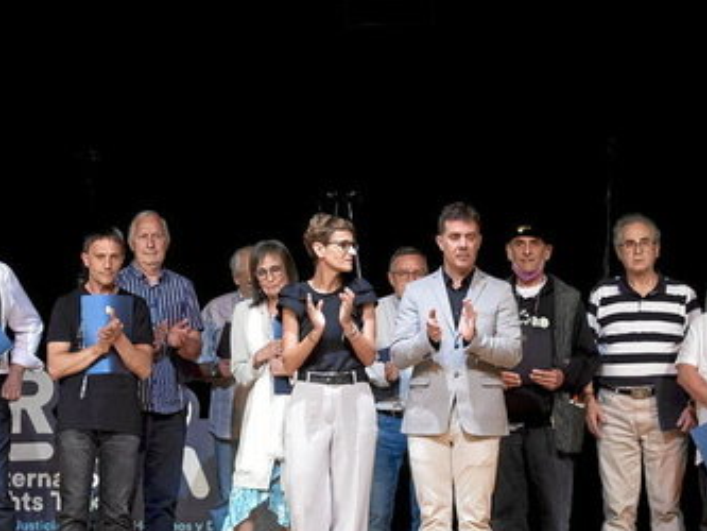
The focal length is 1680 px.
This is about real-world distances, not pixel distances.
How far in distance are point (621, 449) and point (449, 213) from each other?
1.37 meters

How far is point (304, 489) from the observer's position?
6.38 meters

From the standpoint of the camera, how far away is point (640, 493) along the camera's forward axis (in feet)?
25.2

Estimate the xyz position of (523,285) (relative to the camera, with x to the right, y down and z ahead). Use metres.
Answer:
(0.72, 0.09, 7.23)

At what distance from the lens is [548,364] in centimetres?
710

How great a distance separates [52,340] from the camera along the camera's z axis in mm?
6766

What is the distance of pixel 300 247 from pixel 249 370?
7.37ft

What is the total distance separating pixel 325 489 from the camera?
642cm

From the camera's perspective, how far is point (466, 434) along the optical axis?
641cm

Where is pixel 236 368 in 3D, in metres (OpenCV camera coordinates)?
(-0.49, 0.43, 7.04)

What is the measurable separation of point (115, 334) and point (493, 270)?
9.58 feet

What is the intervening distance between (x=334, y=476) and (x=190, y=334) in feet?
3.58

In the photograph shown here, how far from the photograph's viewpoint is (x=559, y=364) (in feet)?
23.4

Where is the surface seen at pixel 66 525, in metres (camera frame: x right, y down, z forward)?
(-1.16, 1.06, 6.74)

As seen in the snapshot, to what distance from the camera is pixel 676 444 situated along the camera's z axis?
7065 mm

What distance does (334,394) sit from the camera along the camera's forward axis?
252 inches

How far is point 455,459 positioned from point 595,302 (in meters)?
1.22

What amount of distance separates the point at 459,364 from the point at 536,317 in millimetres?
803
